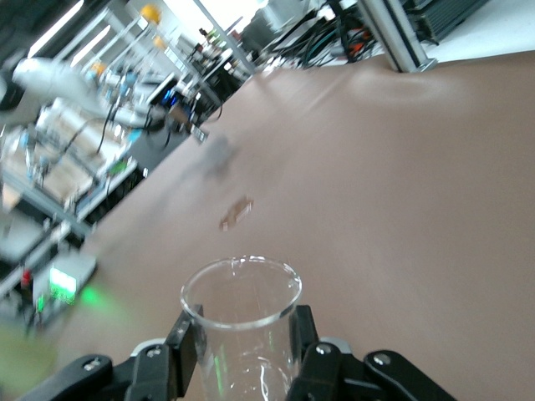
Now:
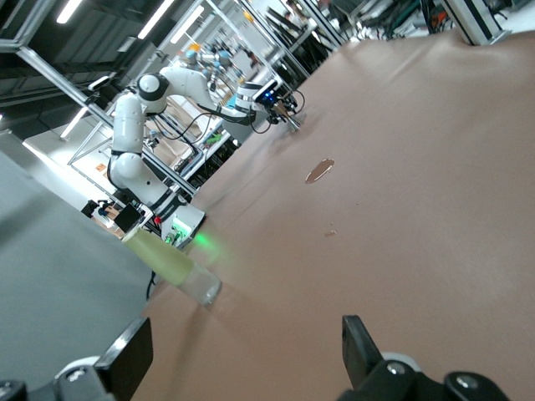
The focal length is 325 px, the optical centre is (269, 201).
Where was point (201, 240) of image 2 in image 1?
[88, 297]
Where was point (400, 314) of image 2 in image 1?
out of view
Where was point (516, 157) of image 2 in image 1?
[492, 202]
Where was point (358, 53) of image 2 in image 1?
[272, 82]
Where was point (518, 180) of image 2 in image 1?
[506, 234]
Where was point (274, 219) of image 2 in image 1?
[182, 274]
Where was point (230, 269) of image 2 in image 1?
[121, 347]
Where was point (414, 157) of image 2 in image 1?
[355, 197]
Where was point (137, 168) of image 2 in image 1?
out of view
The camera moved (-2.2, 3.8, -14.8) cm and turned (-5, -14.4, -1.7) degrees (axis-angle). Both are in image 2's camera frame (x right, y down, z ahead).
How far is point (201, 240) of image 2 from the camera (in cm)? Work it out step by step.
In image 1: (88, 297)
Lens distortion: small
With the camera's turn undone = (88, 297) rotated by (5, 14.4, 1.7) degrees = (184, 255)
Shift in x = 184 - 201 = -17 px
Pixels from centre = 184 - 269 = -85 px
Depth = (focal length · move right - pixels from centre · move ahead) / shift = (325 · (-2.2) - (-85) · (-14.8)) / (-17) = (-715 - 1258) / (-17) = -1973 / (-17) = 116.1 cm
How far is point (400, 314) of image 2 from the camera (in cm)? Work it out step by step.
In image 1: out of view, so can't triangulate
Estimated depth ≈ 35.7 cm
